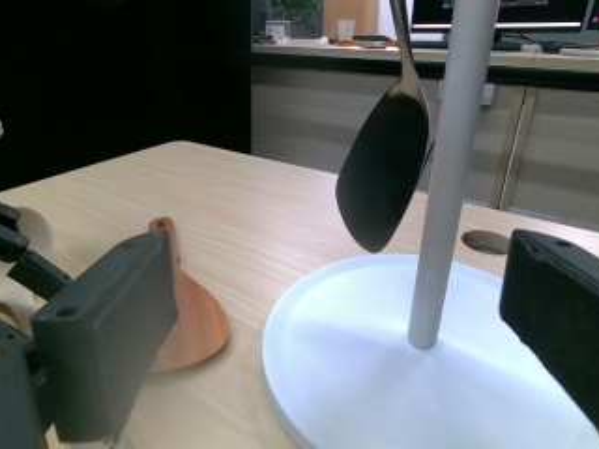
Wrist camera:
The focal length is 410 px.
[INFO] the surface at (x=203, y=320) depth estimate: 28.6 cm.
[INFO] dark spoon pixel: (x=384, y=178)
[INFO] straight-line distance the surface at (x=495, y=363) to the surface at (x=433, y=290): 6.0 cm.
